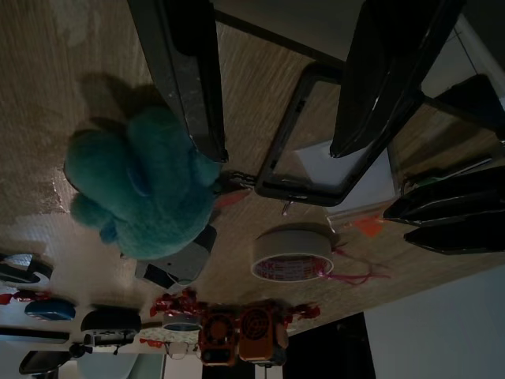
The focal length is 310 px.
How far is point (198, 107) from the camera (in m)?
0.07
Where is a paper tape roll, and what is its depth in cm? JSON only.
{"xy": [288, 264], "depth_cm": 40.6}
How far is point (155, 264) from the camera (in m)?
0.28
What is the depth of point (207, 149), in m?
0.09
